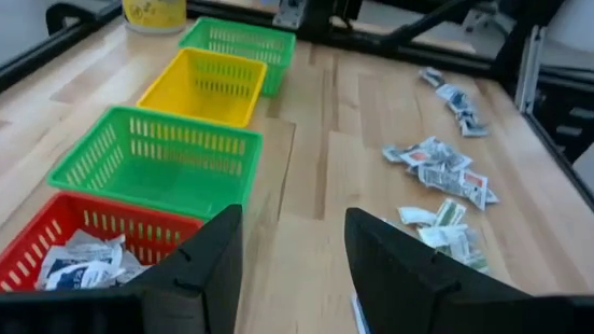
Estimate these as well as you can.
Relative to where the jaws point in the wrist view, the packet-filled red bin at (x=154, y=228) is 0.078 meters down.
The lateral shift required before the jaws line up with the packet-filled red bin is 0.093 meters left.
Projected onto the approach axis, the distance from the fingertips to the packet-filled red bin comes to 0.125 meters.
